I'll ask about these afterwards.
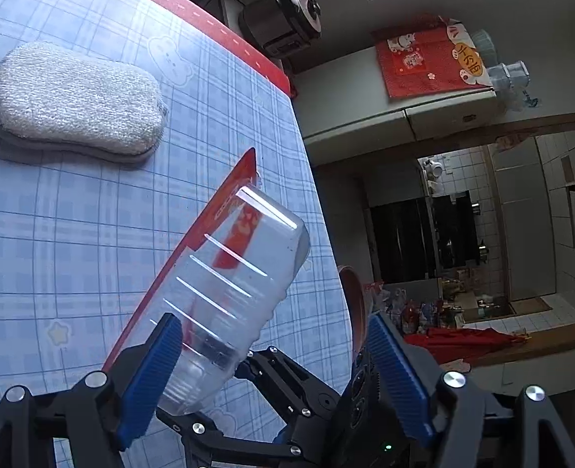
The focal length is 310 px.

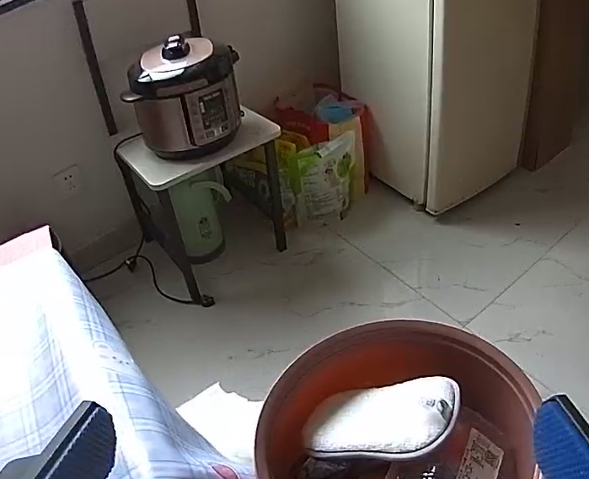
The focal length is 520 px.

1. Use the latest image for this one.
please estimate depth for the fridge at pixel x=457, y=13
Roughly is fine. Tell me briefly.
123 centimetres or so.
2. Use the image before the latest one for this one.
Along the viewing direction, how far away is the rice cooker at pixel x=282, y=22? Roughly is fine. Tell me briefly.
Approximately 90 centimetres.
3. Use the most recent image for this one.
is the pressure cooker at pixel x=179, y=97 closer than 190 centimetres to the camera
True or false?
true
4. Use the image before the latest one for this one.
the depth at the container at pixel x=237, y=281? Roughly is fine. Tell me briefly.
Somewhere near 13 centimetres.
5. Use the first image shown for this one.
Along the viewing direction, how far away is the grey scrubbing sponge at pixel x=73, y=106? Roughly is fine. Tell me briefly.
Somewhere near 16 centimetres.
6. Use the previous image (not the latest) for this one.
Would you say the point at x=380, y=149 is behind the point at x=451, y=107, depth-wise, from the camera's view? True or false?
true
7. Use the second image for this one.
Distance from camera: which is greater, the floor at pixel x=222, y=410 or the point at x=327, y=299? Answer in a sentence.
The point at x=327, y=299 sits farther back.
